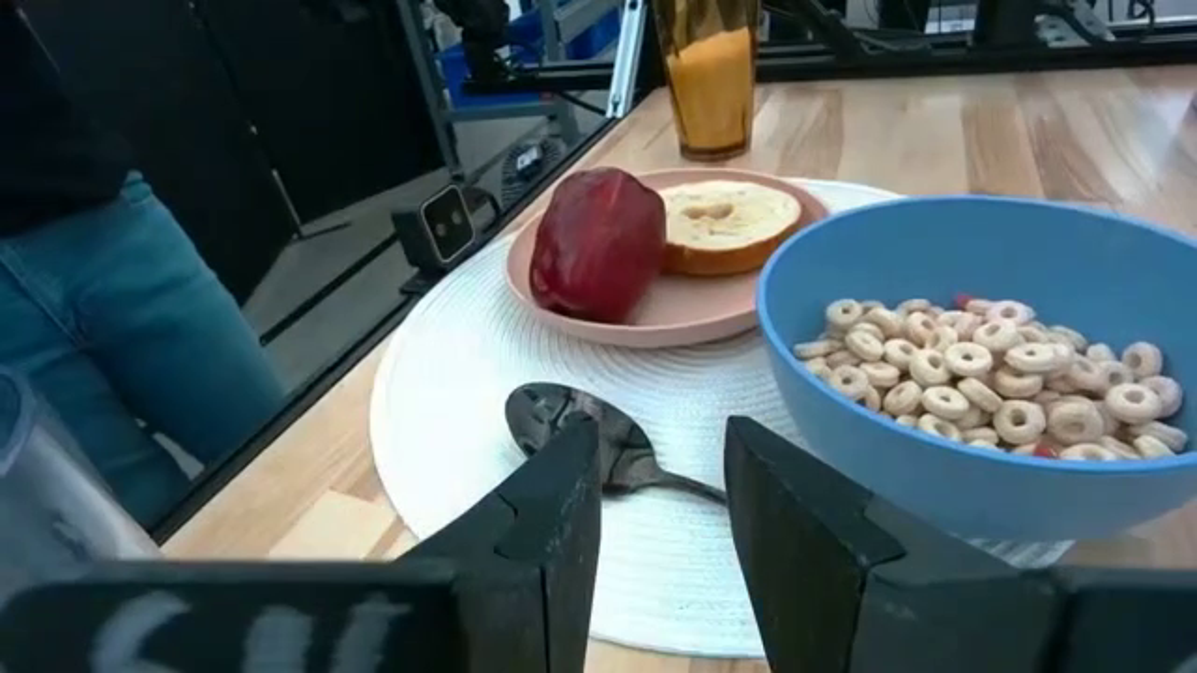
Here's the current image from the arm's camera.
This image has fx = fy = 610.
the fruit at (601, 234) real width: 0.066m.
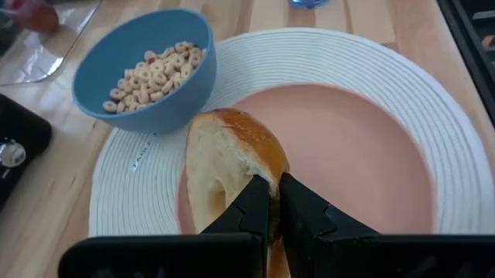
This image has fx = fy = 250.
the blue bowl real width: 0.149m.
